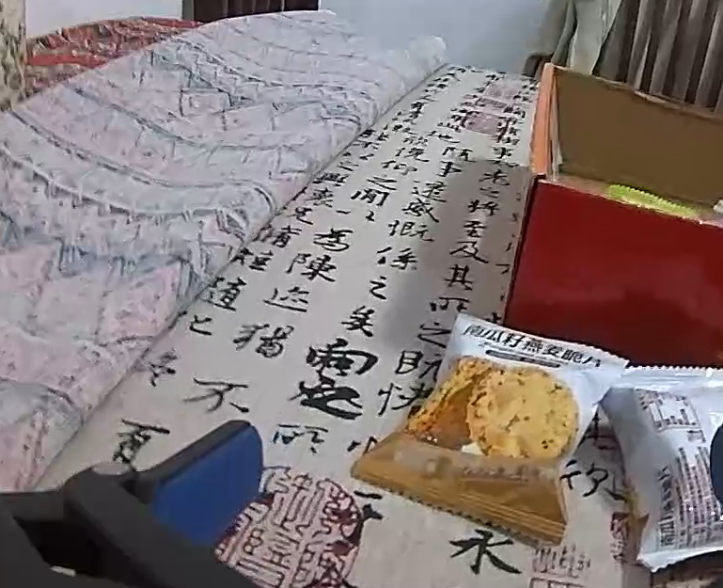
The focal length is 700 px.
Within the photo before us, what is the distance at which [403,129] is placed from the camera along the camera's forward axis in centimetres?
48.9

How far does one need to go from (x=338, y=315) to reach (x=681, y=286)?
132mm

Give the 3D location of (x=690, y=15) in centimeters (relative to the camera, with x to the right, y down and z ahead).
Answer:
(66.0, -57.4, 124.7)

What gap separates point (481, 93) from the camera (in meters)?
0.611

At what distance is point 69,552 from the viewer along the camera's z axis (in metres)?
0.091

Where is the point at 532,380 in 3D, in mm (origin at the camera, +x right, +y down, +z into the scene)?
(53, 27, 215)

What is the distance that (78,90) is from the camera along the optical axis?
413 millimetres

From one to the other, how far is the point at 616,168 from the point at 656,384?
262 millimetres

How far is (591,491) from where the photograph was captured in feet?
0.680

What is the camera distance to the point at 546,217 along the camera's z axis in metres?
0.238

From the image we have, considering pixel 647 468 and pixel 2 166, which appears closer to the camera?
pixel 647 468

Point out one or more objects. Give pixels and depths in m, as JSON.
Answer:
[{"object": "white packet", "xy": [678, 466], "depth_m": 0.186}, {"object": "orange cracker packet", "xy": [490, 433], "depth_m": 0.203}, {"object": "folded patterned cloth", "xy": [29, 212], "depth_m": 0.312}]

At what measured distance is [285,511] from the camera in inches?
7.59

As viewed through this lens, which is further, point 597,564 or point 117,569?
point 597,564

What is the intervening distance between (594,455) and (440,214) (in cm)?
18.6

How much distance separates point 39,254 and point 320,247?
130mm

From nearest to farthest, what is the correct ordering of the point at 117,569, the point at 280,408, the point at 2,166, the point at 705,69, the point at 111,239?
the point at 117,569 < the point at 280,408 < the point at 111,239 < the point at 2,166 < the point at 705,69

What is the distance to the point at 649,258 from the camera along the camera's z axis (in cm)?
23.3
